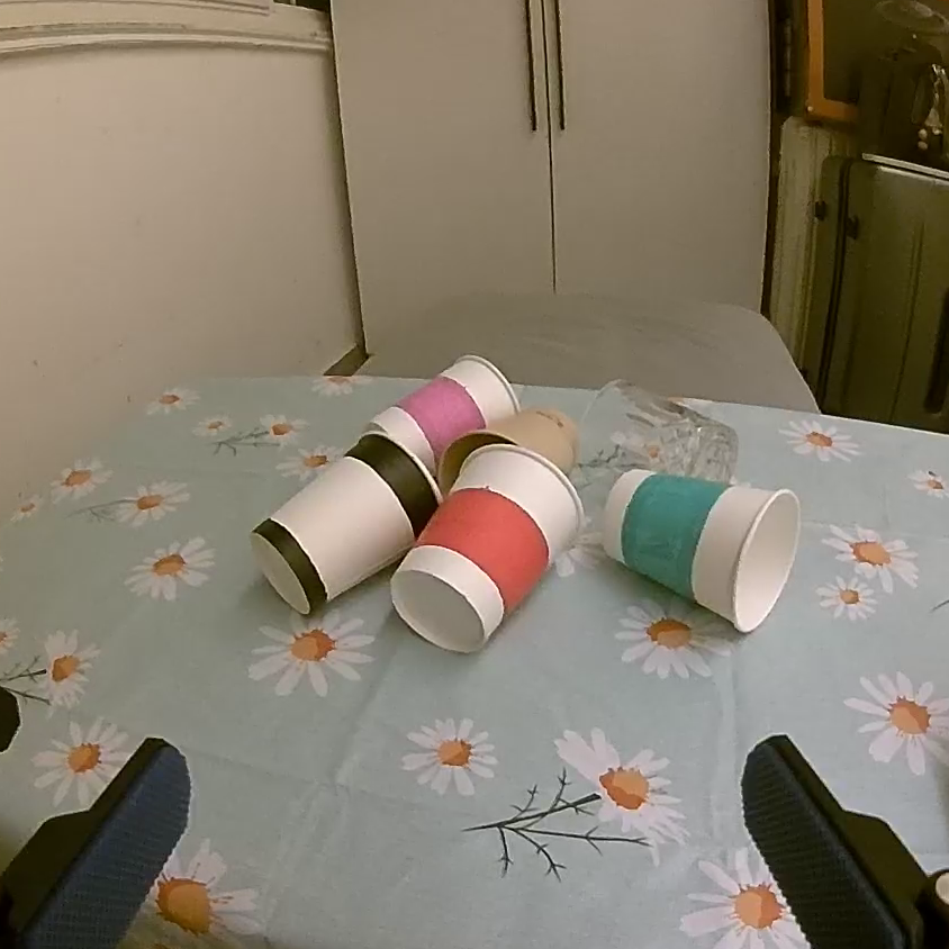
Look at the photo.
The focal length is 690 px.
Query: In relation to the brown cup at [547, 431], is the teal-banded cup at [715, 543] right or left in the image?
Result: right
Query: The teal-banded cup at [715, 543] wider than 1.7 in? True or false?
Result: true
